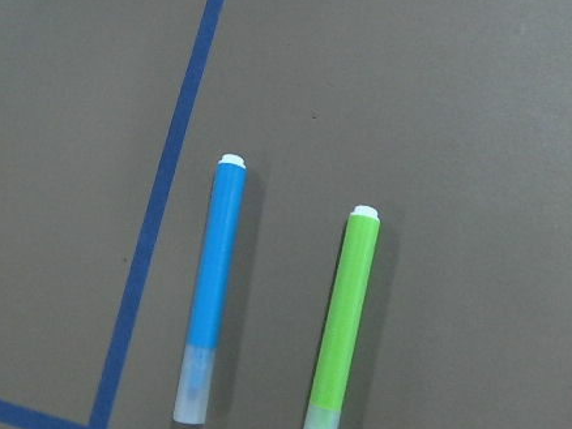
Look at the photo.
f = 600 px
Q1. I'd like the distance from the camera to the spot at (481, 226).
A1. The picture puts the spot at (481, 226) at a depth of 306 mm.

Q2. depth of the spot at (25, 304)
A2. Judging by eye, the spot at (25, 304) is 327 mm from the camera.

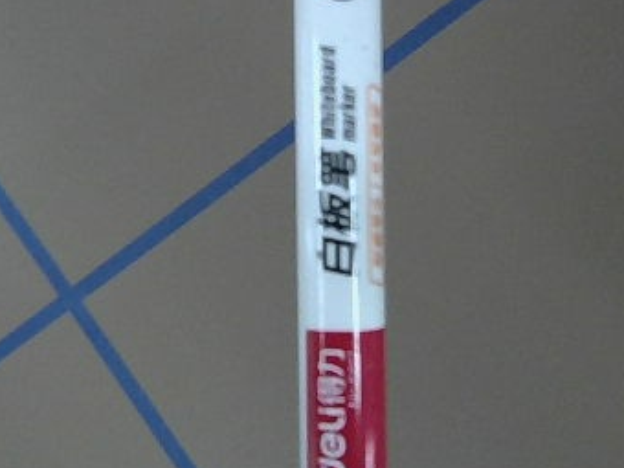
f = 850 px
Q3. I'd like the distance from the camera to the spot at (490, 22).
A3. The picture puts the spot at (490, 22) at a depth of 410 mm.

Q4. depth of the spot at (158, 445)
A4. Judging by eye, the spot at (158, 445) is 463 mm from the camera.

